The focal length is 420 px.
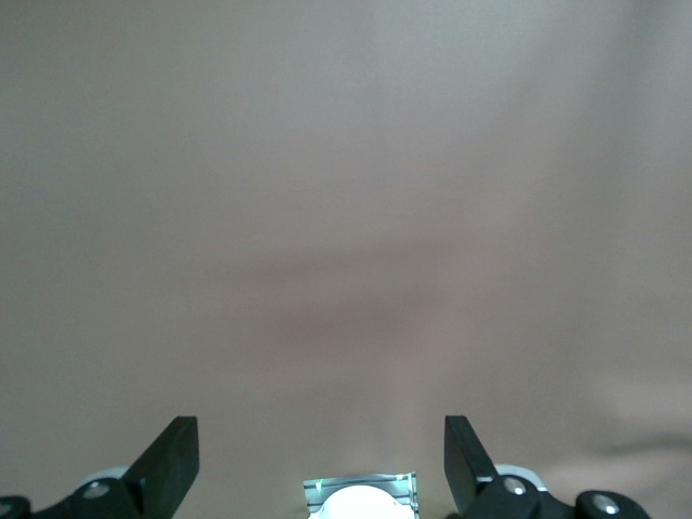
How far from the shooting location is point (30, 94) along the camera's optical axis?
55.2 centimetres

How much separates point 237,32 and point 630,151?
55.3cm

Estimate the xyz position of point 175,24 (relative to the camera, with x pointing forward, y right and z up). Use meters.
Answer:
(0.530, -0.222, 0.306)

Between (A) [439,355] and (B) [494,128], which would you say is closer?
(B) [494,128]

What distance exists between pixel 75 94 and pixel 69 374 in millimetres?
427

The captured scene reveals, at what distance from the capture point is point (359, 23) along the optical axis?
530 mm

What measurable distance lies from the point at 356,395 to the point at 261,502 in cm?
27.3

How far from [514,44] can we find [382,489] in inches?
28.29

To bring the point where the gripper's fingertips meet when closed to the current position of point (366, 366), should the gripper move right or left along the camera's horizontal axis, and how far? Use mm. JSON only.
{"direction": "right", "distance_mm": 37}

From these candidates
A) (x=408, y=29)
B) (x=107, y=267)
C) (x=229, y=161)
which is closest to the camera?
(x=408, y=29)

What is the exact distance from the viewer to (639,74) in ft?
1.794

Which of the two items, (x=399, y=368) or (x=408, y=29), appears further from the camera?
(x=399, y=368)

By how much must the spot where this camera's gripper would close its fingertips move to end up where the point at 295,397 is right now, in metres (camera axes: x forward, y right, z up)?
(0.513, -0.076, -0.153)

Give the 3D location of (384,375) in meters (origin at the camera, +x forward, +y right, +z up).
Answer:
(0.666, 0.056, -0.177)

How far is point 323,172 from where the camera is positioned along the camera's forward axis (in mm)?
583

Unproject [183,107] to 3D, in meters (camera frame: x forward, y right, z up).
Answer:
(0.558, -0.222, 0.210)

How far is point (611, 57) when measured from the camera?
21.31 inches

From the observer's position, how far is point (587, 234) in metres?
0.606

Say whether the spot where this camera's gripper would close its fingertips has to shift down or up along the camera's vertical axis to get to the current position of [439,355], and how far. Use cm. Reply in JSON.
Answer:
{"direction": "down", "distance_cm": 8.0}

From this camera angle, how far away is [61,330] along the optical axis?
2.118ft

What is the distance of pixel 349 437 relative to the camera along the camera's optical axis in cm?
69.7

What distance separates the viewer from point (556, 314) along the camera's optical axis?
63.9 centimetres

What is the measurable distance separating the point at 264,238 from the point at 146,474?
507mm

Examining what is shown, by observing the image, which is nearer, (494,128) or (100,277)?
(494,128)

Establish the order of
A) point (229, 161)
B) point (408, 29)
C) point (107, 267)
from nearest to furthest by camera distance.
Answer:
point (408, 29) → point (229, 161) → point (107, 267)

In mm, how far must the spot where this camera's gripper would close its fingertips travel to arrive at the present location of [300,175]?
462

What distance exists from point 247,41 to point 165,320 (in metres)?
0.416
